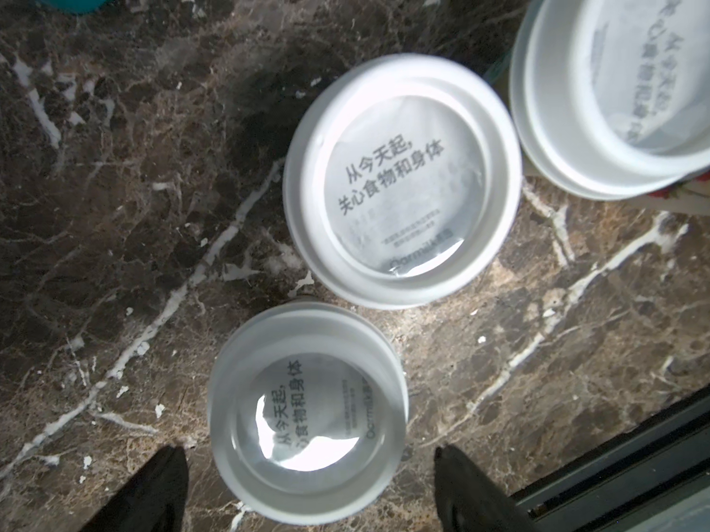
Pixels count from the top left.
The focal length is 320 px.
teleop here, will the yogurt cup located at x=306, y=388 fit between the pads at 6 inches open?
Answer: yes
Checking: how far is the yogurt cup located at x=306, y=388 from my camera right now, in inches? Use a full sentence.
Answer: From the lens, the yogurt cup located at x=306, y=388 is about 4.3 inches away.
